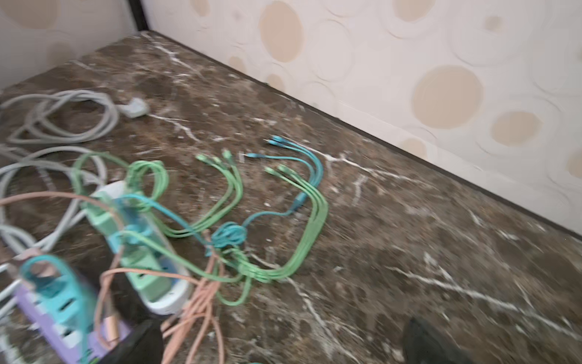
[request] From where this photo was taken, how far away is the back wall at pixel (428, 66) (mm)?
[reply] 425 millimetres
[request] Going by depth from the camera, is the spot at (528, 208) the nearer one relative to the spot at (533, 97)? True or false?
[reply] False
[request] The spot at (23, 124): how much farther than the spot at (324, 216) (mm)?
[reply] 59 millimetres
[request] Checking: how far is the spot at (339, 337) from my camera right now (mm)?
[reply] 289 millimetres
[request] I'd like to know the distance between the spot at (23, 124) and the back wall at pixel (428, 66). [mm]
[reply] 701 millimetres
